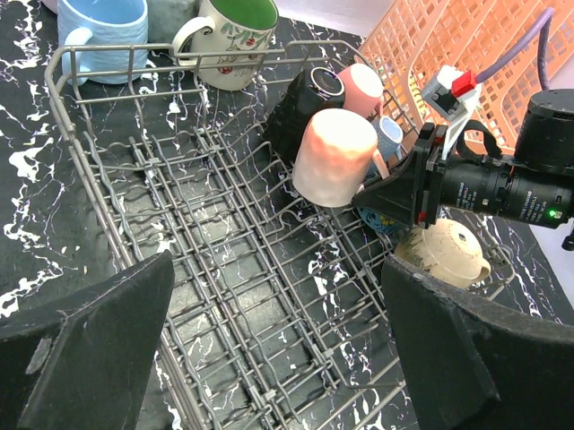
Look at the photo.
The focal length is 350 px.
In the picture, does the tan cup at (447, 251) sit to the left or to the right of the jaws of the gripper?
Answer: Right
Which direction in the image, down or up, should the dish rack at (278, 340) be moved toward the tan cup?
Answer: Up
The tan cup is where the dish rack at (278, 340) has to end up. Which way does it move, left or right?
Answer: Right
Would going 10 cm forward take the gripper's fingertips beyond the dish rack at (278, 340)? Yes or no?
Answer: Yes
